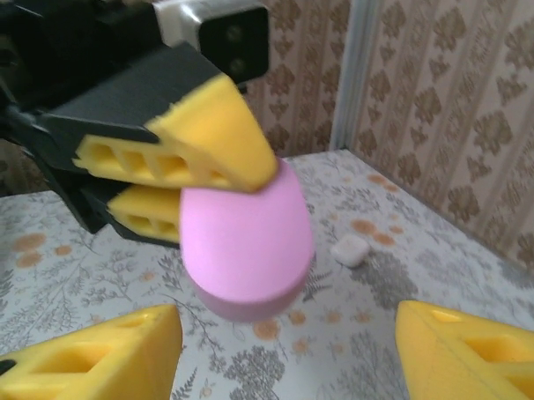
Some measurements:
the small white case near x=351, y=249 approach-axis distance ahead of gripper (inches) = 13
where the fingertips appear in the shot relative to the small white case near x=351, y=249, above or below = below
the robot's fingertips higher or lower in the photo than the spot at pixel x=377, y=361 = higher
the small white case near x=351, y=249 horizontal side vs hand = right
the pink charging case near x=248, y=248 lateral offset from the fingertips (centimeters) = left 1
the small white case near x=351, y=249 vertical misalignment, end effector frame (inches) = down 8
